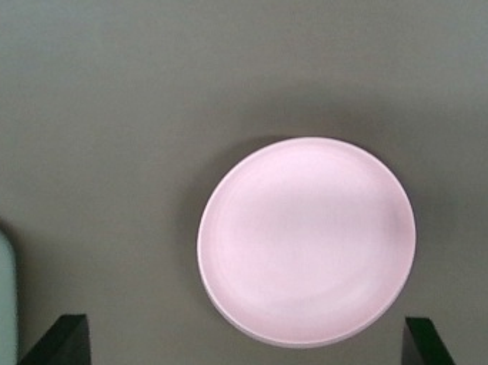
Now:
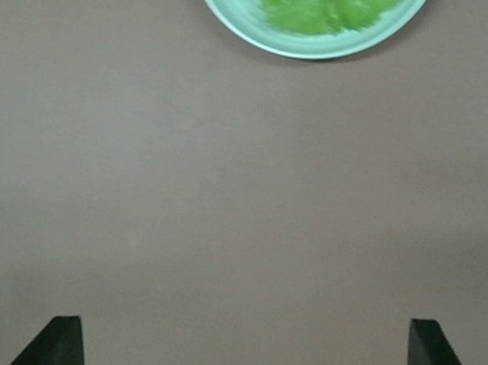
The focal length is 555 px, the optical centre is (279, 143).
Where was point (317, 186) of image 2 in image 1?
[404, 89]
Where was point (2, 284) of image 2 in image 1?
[85, 148]
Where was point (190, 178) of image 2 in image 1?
[294, 67]
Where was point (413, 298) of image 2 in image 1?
[462, 190]
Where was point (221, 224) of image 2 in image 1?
[316, 113]
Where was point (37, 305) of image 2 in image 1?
[122, 172]
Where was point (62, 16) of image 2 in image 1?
out of view
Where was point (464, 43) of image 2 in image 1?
out of view
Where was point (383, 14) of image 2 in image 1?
out of view
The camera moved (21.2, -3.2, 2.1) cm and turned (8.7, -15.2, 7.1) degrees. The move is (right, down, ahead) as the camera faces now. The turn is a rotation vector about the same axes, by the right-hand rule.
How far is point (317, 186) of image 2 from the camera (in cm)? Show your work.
In image 1: (404, 89)
Lens distortion: small
Corrected for the turn = (404, 89) rotated by (-8.7, 15.2, -7.1) degrees = (568, 146)
Shift in x = 568 - 317 = 251 px
Pixels from centre = 568 - 279 = 289 px
Depth = (focal length · move right - pixels from centre · move ahead) / shift = (555 · 21.2 - 289 · 2.1) / 251 = (11766 - 606.9) / 251 = 11159.1 / 251 = 44.5 cm
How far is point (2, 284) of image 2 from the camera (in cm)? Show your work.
In image 1: (85, 148)
Lens distortion: small
Corrected for the turn = (85, 148) rotated by (-8.7, 15.2, -7.1) degrees = (245, 245)
Shift in x = 245 - 2 = 243 px
Pixels from centre = 245 - 279 = -34 px
Depth = (focal length · move right - pixels from centre · move ahead) / shift = (555 · 21.2 - (-34) · 2.1) / 243 = (11766 - (-71.4)) / 243 = 11837.4 / 243 = 48.7 cm
